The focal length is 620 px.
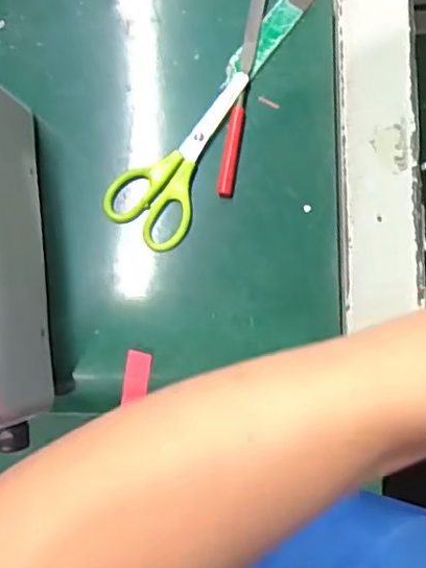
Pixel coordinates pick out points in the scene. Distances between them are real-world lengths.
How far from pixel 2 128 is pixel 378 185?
239 millimetres

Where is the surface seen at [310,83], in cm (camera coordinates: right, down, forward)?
(6.7, -13.8, 42.0)

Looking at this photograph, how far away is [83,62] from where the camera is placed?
42.9 centimetres

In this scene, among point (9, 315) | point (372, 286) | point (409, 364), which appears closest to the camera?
point (409, 364)

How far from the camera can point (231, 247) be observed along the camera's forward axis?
1.368 feet

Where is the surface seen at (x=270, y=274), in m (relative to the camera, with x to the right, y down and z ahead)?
(0.038, -0.007, 0.416)

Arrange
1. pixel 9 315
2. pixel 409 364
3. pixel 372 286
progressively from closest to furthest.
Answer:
pixel 409 364 → pixel 9 315 → pixel 372 286

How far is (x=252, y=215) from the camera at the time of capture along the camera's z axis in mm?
416

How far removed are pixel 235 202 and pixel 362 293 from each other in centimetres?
10.2

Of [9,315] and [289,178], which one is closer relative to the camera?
[9,315]

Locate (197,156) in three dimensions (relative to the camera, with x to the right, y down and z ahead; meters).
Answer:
(-0.010, -0.087, 0.416)

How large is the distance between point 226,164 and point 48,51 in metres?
0.15

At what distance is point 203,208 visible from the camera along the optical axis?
1.365 feet

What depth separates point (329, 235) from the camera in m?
0.41

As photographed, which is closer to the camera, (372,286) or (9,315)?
(9,315)

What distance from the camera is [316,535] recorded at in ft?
1.21

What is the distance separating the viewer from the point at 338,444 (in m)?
0.17

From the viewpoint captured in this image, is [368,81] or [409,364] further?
[368,81]

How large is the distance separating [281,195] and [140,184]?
95mm

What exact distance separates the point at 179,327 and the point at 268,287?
6.6cm

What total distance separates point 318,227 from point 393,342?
0.25m

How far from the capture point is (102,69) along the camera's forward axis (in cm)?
42.9

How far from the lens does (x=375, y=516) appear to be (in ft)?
1.29
